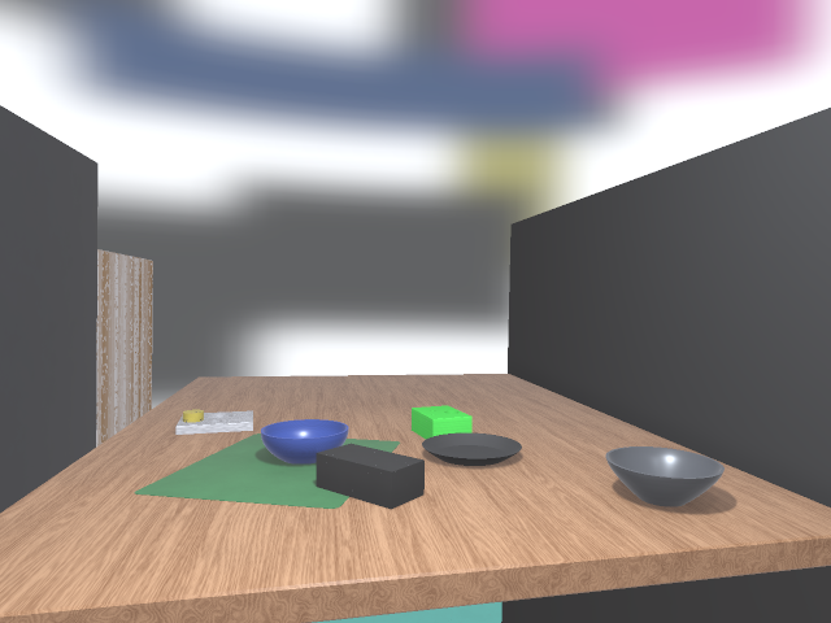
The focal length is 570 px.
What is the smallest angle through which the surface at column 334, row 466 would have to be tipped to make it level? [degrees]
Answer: 90
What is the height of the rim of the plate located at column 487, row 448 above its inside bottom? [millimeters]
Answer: 13
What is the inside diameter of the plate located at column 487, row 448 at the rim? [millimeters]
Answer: 131
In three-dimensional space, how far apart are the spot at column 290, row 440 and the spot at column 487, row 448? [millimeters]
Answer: 273
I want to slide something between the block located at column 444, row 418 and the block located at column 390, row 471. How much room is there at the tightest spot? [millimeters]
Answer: 179
